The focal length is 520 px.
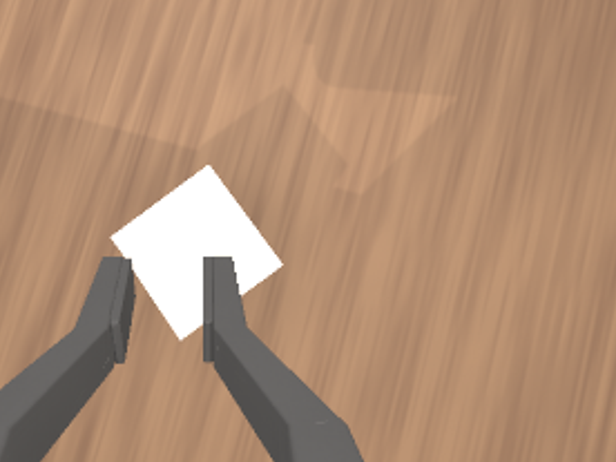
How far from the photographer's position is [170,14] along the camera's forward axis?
0.22m

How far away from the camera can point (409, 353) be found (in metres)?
0.23

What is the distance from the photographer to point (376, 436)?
0.732 ft

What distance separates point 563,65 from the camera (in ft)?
0.77

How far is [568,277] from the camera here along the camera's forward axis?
23.1 centimetres

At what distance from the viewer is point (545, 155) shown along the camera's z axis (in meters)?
0.23

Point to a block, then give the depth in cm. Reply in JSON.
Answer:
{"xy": [184, 242], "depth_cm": 17.7}

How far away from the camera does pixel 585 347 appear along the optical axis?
0.23 metres
